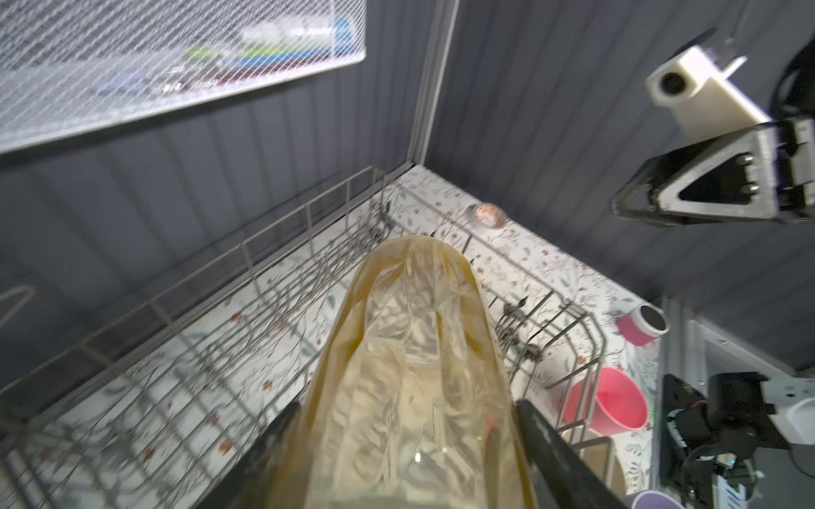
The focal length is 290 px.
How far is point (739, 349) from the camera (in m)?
0.639
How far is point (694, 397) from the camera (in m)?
0.528
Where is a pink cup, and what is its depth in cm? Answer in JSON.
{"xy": [643, 324], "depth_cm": 56.2}
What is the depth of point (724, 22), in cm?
42.8
